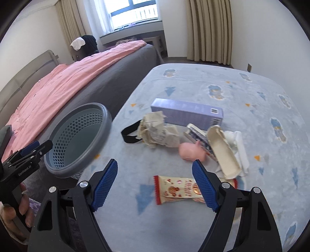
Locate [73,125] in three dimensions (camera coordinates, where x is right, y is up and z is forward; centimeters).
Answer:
(-32.1, 1.6, 38.8)

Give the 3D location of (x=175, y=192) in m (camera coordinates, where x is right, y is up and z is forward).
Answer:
(0.029, -0.089, 0.152)

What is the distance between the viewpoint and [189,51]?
59.34 inches

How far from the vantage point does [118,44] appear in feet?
5.945

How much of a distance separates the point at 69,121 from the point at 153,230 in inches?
17.40

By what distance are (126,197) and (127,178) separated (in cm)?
3.6

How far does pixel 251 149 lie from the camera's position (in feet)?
0.605

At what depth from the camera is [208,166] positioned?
7.35 inches

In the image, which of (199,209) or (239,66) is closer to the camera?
(199,209)

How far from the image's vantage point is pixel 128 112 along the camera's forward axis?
0.316 m

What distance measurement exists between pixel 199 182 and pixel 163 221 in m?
0.108

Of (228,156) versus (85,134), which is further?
(85,134)

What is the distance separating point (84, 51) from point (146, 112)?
1995 millimetres

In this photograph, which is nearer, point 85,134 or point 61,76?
point 85,134

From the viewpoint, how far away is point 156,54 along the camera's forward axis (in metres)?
1.002

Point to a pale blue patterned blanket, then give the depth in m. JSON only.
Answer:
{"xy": [222, 81], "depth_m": 0.357}

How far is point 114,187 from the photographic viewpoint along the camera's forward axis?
0.188m

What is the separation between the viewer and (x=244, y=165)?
0.483 ft
